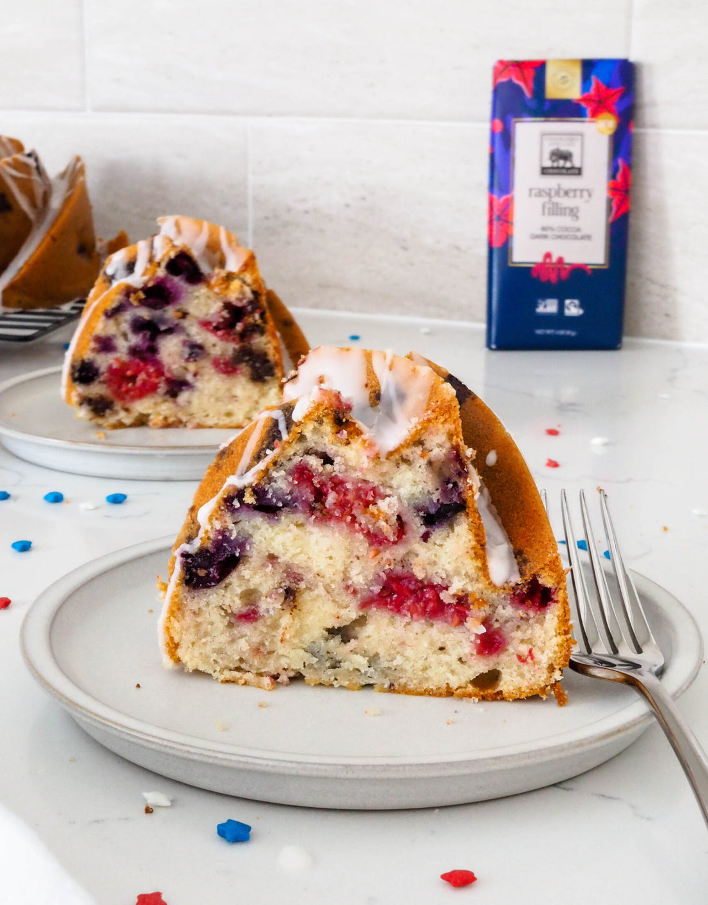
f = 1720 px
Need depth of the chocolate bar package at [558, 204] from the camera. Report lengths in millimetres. 935
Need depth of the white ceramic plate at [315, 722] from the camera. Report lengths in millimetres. 474
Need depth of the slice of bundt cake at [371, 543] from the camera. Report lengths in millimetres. 500
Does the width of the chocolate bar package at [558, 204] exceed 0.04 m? Yes.
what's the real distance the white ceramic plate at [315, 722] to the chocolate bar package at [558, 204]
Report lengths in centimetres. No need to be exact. 52
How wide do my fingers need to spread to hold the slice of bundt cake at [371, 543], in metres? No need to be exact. 0.11
